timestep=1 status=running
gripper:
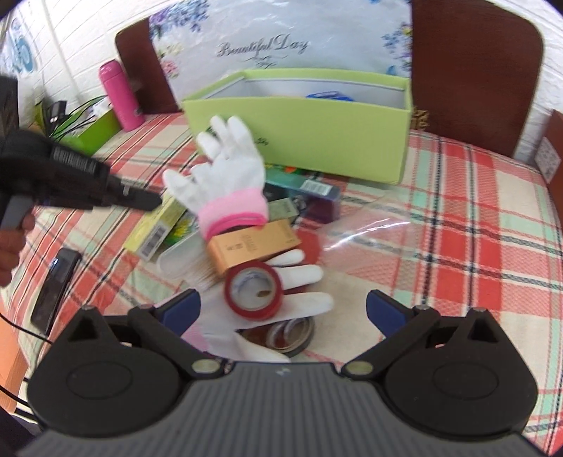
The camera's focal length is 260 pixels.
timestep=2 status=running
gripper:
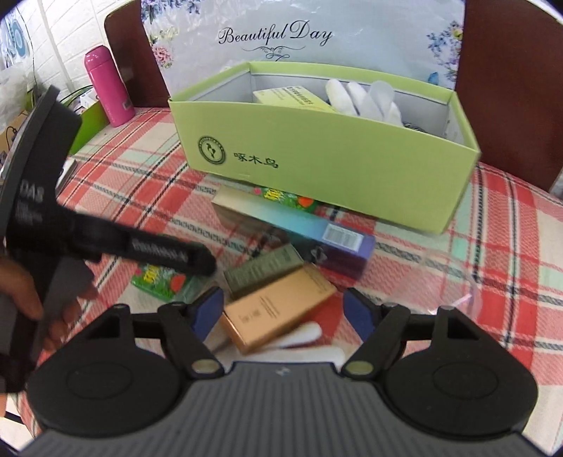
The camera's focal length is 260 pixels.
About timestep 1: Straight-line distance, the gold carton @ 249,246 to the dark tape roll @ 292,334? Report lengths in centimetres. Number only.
8.3
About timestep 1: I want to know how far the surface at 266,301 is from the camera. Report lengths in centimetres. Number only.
20.8
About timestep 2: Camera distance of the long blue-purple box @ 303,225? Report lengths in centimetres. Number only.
20.5
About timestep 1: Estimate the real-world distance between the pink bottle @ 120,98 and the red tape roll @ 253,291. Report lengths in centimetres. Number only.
58.9
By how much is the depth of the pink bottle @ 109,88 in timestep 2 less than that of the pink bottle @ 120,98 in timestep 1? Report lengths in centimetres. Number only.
8.5
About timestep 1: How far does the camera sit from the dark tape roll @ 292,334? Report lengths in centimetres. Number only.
20.4
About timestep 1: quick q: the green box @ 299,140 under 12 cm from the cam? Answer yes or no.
no
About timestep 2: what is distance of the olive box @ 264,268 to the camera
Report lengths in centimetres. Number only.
20.1
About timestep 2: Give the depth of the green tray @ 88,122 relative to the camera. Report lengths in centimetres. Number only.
43.6
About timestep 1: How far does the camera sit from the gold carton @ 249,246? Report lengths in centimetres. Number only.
22.4
